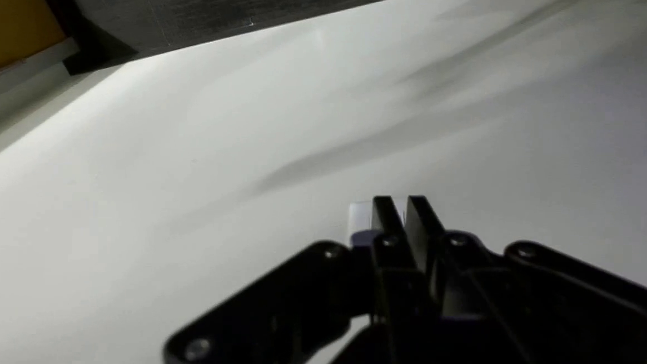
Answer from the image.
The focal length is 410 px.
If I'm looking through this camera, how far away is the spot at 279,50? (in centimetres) 97.6 centimeters.
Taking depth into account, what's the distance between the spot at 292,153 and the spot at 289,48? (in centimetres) 52.2 centimeters.
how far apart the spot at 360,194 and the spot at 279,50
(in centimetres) 65.3 centimeters.
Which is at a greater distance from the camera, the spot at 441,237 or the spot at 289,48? The spot at 289,48.
